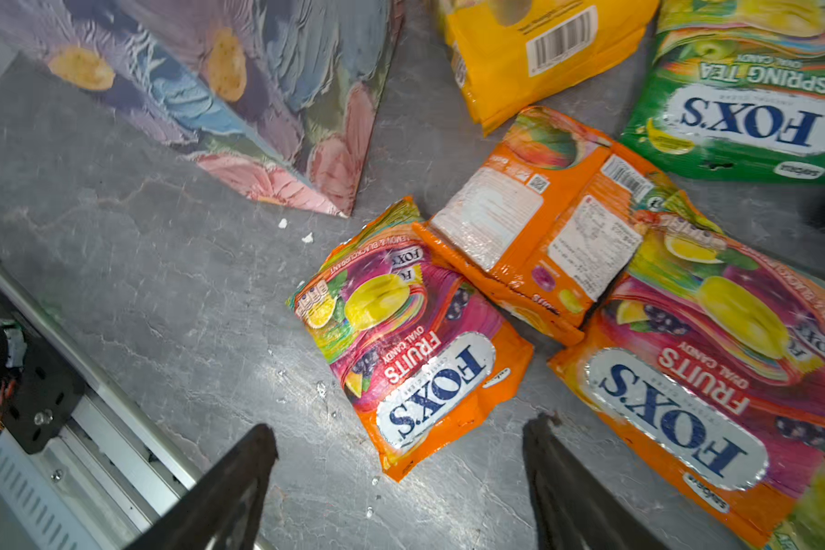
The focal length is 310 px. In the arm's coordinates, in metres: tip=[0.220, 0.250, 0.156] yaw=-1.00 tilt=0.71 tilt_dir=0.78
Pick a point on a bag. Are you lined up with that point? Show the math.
Bag: pixel (426, 356)
Spot straight below the gripper: (424, 389)
Error right in the picture: about 0.001 m
Error up in the picture: about 0.021 m
Picture right, in the arm's axes = (cos(yaw), sin(yaw)) = (cos(-1.00), sin(-1.00)) = (0.540, -0.841)
Picture up, in the arm's axes = (-sin(yaw), cos(yaw)) = (0.841, 0.540)
Move = error right * picture right + error up * picture up = 0.001 * (0.540, -0.841) + 0.021 * (0.841, 0.540) = (0.018, 0.010) m
Target = tip + move = (0.220, 0.250) + (0.018, 0.010) = (0.238, 0.260) m
Length of the move = sqrt(0.018^2 + 0.010^2) = 0.021 m
Lined up (within 0.02 m)? 0.021 >= 0.02, so no
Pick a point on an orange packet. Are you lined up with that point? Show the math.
Orange packet: pixel (539, 230)
Spot straight below the gripper: (424, 389)
Error right in the picture: about 0.083 m
Error up in the picture: about 0.103 m
Picture right, in the arm's axes = (cos(yaw), sin(yaw)) = (cos(-1.00), sin(-1.00)) = (0.540, -0.841)
Picture up, in the arm's axes = (-sin(yaw), cos(yaw)) = (0.841, 0.540)
Move = error right * picture right + error up * picture up = 0.083 * (0.540, -0.841) + 0.103 * (0.841, 0.540) = (0.131, -0.014) m
Target = tip + move = (0.220, 0.250) + (0.131, -0.014) = (0.351, 0.236) m
Length of the move = sqrt(0.131^2 + (-0.014)^2) = 0.132 m
Lined up (within 0.02 m)? 0.132 >= 0.02, so no
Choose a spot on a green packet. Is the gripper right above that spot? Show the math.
Green packet: pixel (728, 113)
Spot straight below the gripper: (424, 389)
Error right in the picture: about 0.212 m
Error up in the picture: about 0.174 m
Picture right, in the arm's axes = (cos(yaw), sin(yaw)) = (cos(-1.00), sin(-1.00)) = (0.540, -0.841)
Picture up, in the arm's axes = (-sin(yaw), cos(yaw)) = (0.841, 0.540)
Move = error right * picture right + error up * picture up = 0.212 * (0.540, -0.841) + 0.174 * (0.841, 0.540) = (0.261, -0.084) m
Target = tip + move = (0.220, 0.250) + (0.261, -0.084) = (0.481, 0.166) m
Length of the move = sqrt(0.261^2 + (-0.084)^2) = 0.274 m
Lined up (within 0.02 m)? 0.274 >= 0.02, so no
